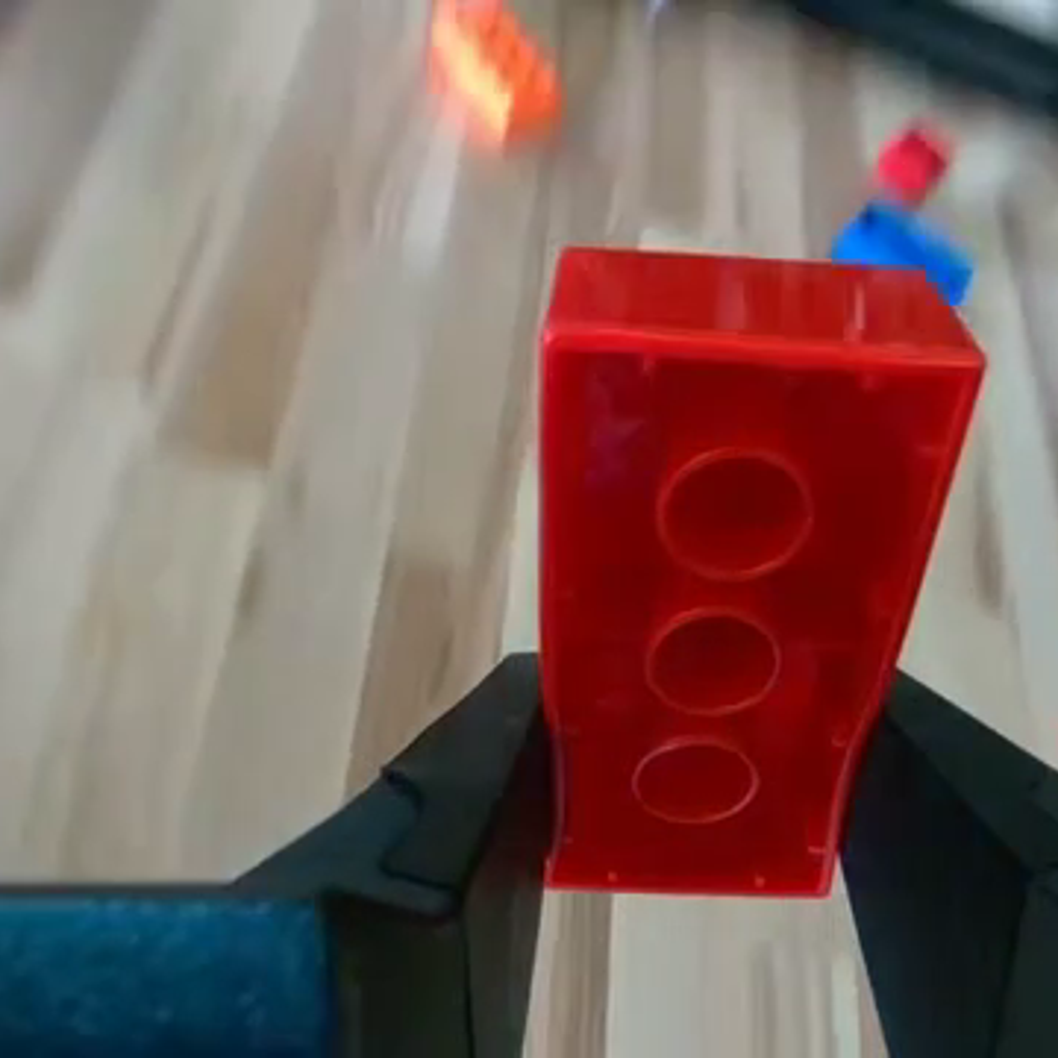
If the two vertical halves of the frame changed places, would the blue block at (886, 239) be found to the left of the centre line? yes
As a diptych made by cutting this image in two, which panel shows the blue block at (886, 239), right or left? right
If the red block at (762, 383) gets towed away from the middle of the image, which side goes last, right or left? left
